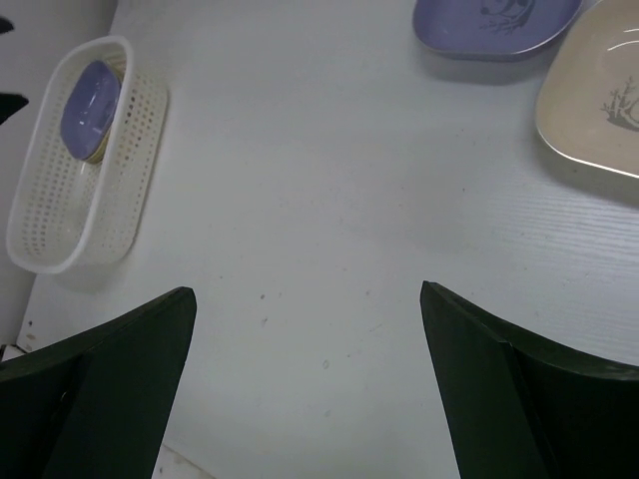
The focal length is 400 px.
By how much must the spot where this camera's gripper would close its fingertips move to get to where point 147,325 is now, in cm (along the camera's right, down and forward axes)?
(-4.3, 0.4, -4.0)

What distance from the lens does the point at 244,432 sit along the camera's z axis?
0.42 metres

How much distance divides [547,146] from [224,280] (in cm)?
36.5

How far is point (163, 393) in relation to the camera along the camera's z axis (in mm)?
118

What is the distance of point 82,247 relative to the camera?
0.50 m

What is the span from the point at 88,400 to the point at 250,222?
400 millimetres

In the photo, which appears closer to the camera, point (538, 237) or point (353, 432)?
point (538, 237)

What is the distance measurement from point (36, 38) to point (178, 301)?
84.1 cm

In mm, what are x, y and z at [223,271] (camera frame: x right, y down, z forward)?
(-120, 36, 482)

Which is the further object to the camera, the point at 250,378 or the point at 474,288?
the point at 250,378

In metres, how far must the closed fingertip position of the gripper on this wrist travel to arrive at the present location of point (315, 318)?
0.26

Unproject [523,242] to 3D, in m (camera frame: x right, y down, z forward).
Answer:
(0.165, 0.001, 0.321)

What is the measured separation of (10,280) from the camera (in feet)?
2.34

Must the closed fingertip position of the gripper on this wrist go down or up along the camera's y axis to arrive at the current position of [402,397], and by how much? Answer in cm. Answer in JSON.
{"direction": "down", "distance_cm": 11.7}

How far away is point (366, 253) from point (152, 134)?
1.284 feet

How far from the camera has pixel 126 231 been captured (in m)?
0.56

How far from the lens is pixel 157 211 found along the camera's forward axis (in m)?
0.57

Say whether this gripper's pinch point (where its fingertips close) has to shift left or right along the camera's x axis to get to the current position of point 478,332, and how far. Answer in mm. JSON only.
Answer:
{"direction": "right", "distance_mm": 43}

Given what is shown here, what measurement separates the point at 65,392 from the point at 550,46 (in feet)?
1.35

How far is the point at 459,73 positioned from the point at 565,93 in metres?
0.10

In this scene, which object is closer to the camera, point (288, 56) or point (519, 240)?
point (519, 240)

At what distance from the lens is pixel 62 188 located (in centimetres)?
67.0

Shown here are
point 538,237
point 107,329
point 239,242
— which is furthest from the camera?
point 239,242

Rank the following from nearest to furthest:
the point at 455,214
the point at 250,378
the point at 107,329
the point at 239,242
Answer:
the point at 107,329, the point at 455,214, the point at 250,378, the point at 239,242

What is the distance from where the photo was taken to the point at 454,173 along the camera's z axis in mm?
361

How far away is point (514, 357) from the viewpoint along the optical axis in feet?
0.26

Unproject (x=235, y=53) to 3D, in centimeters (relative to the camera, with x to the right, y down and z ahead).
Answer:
(-12.2, -26.7, 55.3)
